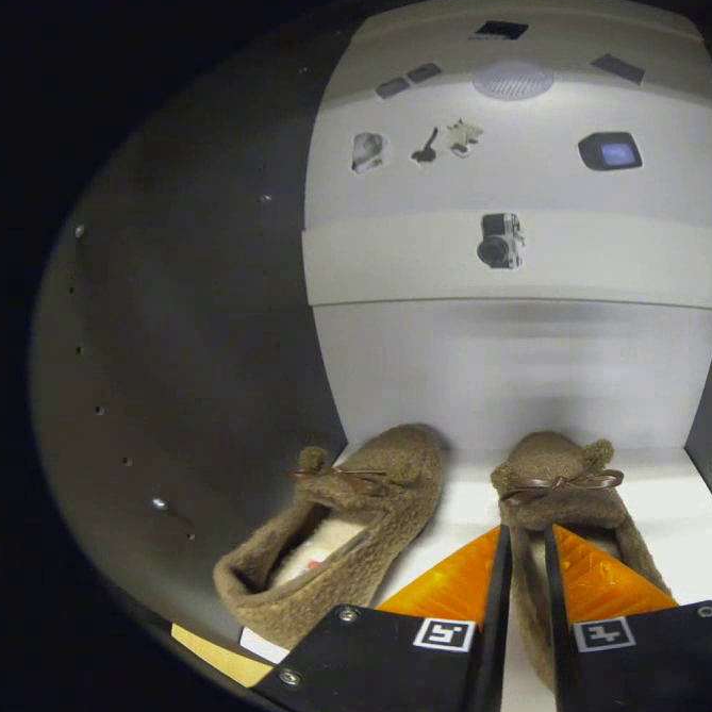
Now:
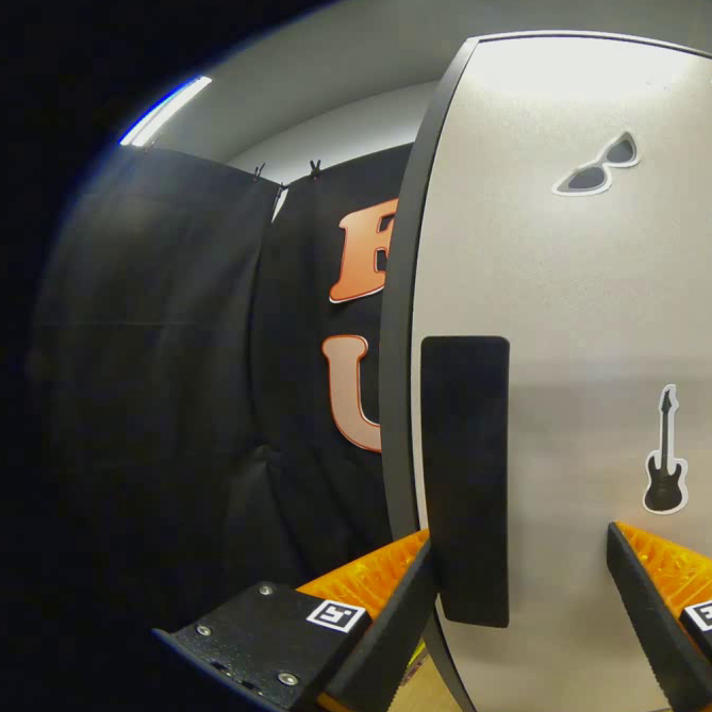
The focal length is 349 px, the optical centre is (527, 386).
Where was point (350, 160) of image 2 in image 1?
out of view
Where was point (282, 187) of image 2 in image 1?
out of view
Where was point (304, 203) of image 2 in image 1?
out of view
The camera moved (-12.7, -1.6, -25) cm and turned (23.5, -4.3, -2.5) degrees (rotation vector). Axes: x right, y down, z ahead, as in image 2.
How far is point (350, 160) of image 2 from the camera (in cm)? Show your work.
Match in image 1: out of view, so can't triangulate
Estimated depth ~ 75.5 cm
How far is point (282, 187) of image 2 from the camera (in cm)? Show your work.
Match in image 1: out of view, so can't triangulate
Estimated depth ~ 80.1 cm
